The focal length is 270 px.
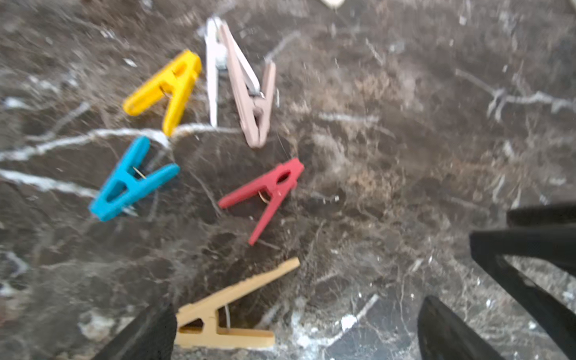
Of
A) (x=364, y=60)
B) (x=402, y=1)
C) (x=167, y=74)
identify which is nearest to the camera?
(x=167, y=74)

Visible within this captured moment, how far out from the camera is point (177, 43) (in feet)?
0.63

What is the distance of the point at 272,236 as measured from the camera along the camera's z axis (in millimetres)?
172

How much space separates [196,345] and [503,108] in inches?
11.07

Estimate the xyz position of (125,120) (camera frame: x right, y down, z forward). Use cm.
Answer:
(-10.5, -3.7, 17.4)

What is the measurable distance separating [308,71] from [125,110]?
128 millimetres

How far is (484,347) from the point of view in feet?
0.24

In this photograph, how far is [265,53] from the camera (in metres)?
0.20

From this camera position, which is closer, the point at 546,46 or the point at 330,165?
the point at 330,165

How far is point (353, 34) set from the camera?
21.7 centimetres

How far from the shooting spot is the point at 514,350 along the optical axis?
17.8cm

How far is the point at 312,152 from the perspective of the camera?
0.618 feet

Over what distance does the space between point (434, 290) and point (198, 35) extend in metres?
0.24

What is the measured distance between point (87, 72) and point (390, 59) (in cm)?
22.5

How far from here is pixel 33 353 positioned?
14.2 cm

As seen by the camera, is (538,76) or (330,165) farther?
(538,76)

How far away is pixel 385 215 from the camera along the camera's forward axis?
0.19 metres

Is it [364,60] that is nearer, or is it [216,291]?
[216,291]

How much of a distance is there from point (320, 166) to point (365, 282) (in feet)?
0.25

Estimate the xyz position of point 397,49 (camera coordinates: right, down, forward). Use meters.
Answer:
(0.094, -0.105, 0.220)

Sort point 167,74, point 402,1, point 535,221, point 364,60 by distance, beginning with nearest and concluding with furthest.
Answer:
1. point 535,221
2. point 167,74
3. point 364,60
4. point 402,1

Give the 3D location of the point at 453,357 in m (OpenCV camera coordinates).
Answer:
(0.046, 0.046, 0.077)

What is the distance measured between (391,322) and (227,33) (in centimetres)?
20.8
